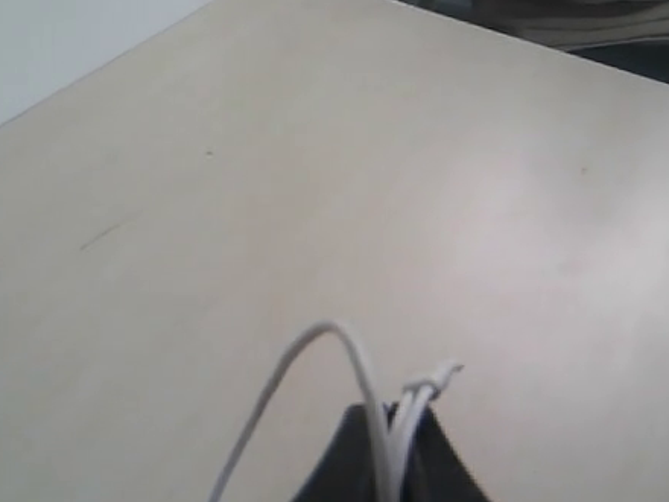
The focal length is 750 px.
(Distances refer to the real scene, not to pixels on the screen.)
Operator: how far apart the point at <78, 451> and the point at <561, 452>
Robot: 25.7 cm
Operator: how far apart the point at <9, 44> and the point at <12, 493>
Robot: 34.7 cm
Operator: how far apart the point at <19, 256> and the point at <206, 64>
Robot: 27.3 cm
Operator: Looking at this photo, is the point at <206, 64> farther from the camera than the point at <78, 451>?
Robot: yep
Operator: Going by depth from the camera, is the point at <12, 493> the nearer one relative to the point at <9, 44>?
Robot: yep
